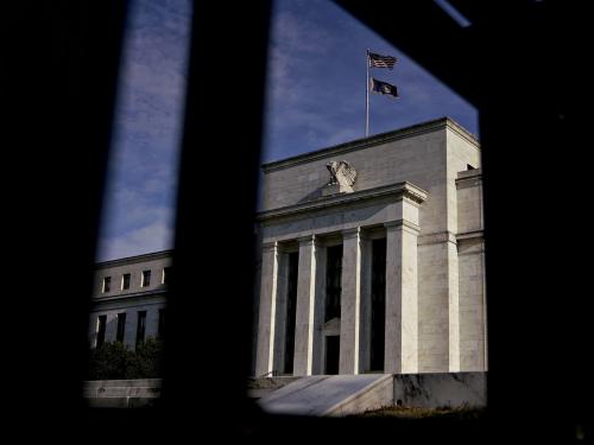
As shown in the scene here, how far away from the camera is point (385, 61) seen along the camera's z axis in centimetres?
3399

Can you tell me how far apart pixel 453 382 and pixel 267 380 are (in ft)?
33.0

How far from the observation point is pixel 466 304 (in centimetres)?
3215

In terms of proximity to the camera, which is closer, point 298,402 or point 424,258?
point 298,402

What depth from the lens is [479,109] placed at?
6.55 m

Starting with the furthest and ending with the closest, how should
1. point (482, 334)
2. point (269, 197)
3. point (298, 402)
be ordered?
point (269, 197)
point (482, 334)
point (298, 402)

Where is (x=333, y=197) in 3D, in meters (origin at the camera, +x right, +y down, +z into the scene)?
(1.77, -1.22, 34.17)

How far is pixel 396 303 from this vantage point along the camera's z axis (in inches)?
1241

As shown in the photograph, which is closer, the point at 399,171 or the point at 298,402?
the point at 298,402

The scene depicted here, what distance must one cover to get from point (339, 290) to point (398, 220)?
16.4 feet

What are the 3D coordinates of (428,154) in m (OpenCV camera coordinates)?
(6.47, -3.34, 34.47)

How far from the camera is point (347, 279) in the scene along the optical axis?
33135mm

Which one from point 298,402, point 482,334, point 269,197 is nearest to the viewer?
point 298,402

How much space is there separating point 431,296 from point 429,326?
143 centimetres

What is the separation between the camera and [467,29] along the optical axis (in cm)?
642

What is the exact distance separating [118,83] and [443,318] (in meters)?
29.4

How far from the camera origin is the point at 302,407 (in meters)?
16.1

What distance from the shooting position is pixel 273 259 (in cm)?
3604

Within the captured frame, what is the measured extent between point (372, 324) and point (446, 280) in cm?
399

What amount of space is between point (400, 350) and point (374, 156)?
34.8 feet

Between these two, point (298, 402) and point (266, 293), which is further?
point (266, 293)

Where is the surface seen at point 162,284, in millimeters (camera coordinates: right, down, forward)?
(-10023, 4592, 52190)

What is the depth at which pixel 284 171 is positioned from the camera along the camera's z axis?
40.0 m
